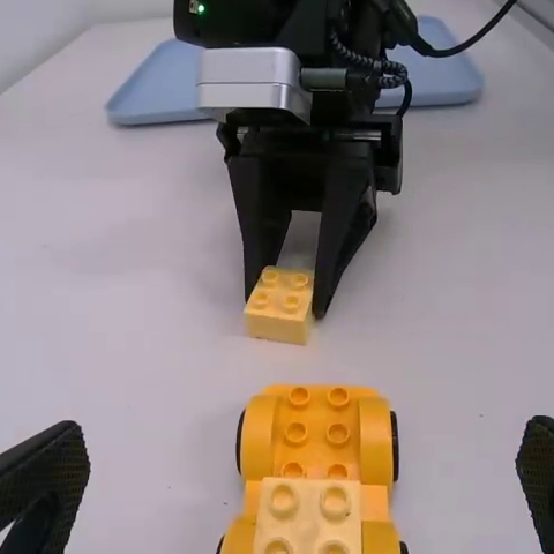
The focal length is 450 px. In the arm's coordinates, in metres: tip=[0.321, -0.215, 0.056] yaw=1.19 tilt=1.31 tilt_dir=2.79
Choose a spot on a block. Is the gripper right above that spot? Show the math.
Block: pixel (277, 311)
Spot straight below the gripper: (329, 537)
Error right in the image ~ -0.022 m
Error up in the image ~ 0.112 m
Image right, in the arm's axes = (cos(yaw), sin(yaw)) = (cos(1.19), sin(1.19)) = (0.372, 0.928)
Image up, in the arm's axes = (-sin(yaw), cos(yaw)) = (-0.928, 0.372)
Move = error right * image right + error up * image up = -0.022 * (0.372, 0.928) + 0.112 * (-0.928, 0.372) = (-0.112, 0.021) m
Goal = tip + move = (0.321, -0.215) + (-0.112, 0.021) = (0.209, -0.194) m
Length of the move = sqrt((-0.112)**2 + 0.021**2) = 0.114 m
Lined up (within 0.02 m)? 0.114 >= 0.02, so no
